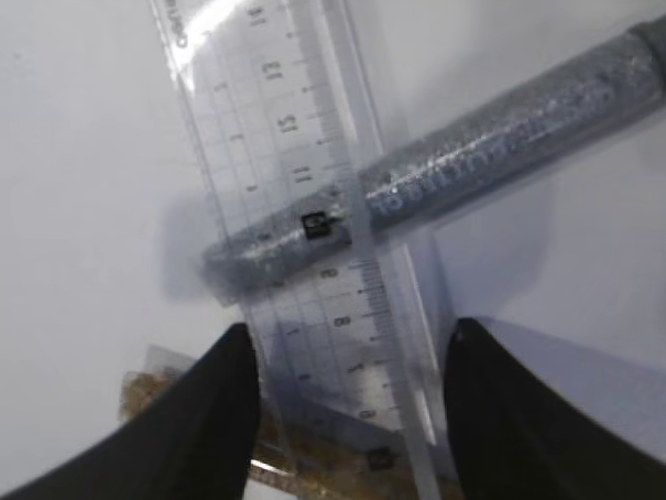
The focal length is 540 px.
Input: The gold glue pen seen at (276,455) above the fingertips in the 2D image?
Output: no
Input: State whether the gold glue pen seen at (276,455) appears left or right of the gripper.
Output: left
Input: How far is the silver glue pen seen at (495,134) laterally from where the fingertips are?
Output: right 0.027 metres
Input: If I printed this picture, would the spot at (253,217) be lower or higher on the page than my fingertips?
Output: higher
